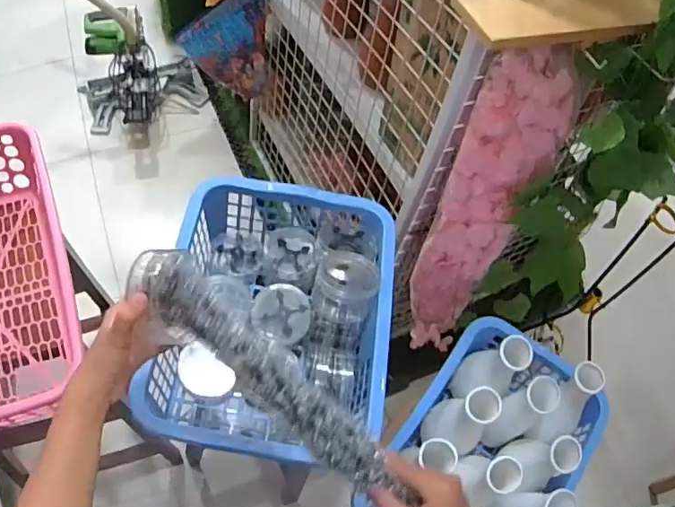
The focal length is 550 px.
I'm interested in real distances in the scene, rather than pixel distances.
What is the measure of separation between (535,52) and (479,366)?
1.675ft

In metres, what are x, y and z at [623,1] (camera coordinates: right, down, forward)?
(0.404, -0.313, 0.614)

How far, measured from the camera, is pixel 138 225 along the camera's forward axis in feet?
5.489

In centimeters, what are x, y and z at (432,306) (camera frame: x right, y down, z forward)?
(17.5, 10.0, 99.9)

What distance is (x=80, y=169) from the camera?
176.2 cm

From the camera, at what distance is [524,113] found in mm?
691

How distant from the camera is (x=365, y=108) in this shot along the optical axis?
1.086 meters

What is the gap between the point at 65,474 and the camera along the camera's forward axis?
0.411 meters

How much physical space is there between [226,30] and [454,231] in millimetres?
905

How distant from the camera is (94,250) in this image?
1607 mm

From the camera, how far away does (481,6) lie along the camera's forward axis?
55.4 centimetres

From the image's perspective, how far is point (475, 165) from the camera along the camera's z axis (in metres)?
0.763

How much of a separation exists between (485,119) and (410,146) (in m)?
0.280

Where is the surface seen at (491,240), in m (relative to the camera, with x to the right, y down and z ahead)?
(0.244, -0.014, 0.847)

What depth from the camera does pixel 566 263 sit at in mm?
972
